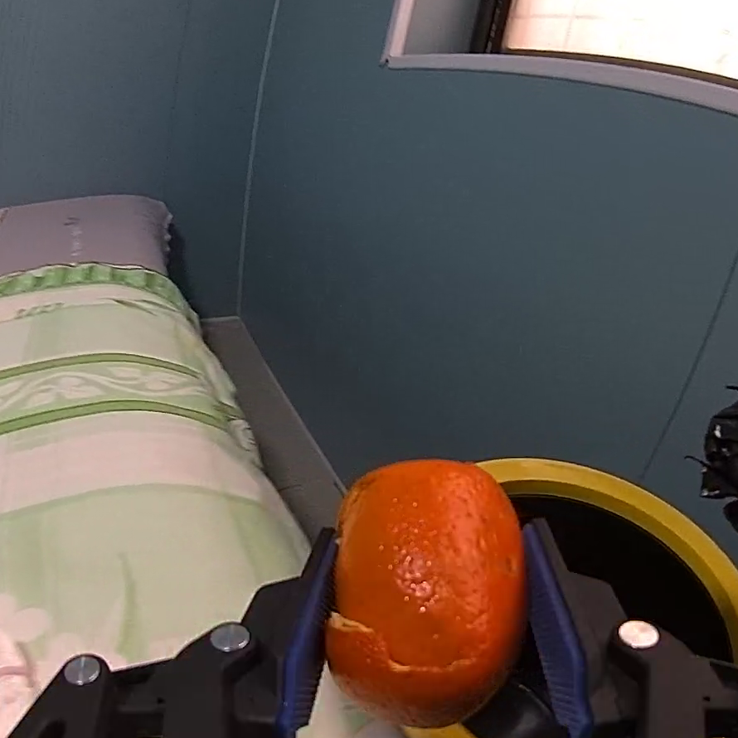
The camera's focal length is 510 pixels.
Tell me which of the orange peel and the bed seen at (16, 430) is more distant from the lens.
bed

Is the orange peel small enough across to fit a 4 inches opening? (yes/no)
yes

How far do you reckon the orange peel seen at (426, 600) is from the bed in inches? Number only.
15.7

